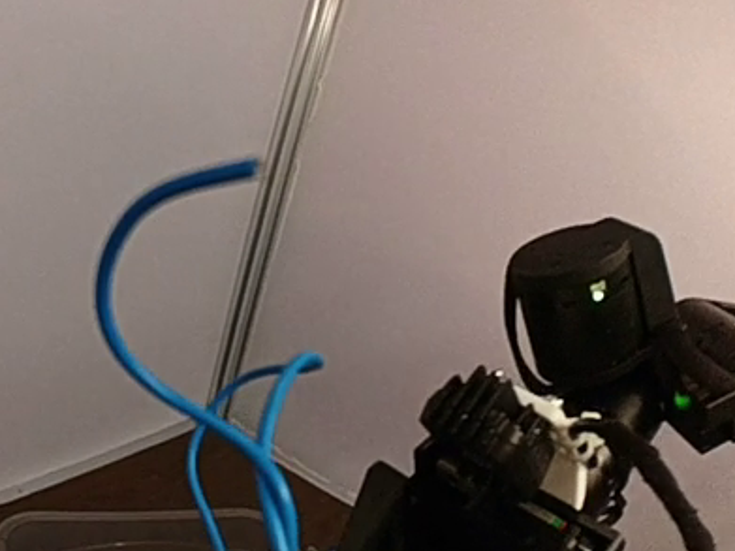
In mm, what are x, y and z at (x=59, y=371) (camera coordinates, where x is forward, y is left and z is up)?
(635, 339, -107)

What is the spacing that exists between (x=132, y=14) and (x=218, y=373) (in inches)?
21.55

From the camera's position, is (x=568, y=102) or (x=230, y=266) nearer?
(x=568, y=102)

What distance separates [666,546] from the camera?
68.1 cm

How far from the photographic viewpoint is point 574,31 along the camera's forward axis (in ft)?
2.248

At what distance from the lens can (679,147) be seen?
2.129 feet

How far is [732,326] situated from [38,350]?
2.023 feet

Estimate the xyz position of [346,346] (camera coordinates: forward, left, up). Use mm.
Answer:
(854, 28, -97)

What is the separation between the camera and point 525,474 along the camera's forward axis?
0.186 meters

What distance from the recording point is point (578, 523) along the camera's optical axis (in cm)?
22.5

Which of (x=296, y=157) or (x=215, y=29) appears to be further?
(x=296, y=157)

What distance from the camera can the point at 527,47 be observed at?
713 millimetres

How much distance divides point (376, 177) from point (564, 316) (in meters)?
0.566

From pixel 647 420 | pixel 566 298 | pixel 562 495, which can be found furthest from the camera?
pixel 647 420

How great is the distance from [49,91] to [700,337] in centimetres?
54.1

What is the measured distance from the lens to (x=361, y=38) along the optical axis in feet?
2.638

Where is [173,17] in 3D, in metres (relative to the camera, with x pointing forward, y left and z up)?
(0.607, 0.199, 0.273)

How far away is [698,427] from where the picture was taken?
0.279 meters

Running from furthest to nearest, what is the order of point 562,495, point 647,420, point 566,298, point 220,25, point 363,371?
1. point 363,371
2. point 220,25
3. point 647,420
4. point 566,298
5. point 562,495

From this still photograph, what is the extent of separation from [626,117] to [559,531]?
0.572 meters

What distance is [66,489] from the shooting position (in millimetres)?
635

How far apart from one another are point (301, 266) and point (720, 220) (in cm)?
54.6

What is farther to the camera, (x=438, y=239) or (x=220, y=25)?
(x=438, y=239)
